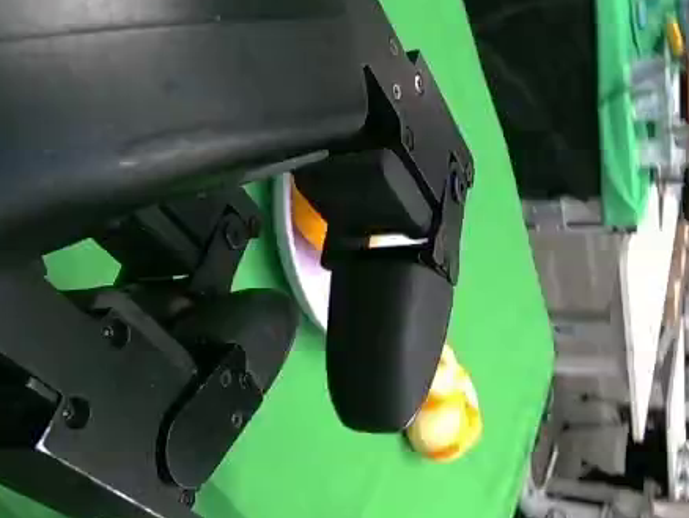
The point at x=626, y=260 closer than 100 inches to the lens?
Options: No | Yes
Yes

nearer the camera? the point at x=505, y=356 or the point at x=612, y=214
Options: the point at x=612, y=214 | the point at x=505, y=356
the point at x=505, y=356

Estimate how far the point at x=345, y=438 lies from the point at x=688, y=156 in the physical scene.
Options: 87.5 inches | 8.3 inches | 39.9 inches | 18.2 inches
39.9 inches

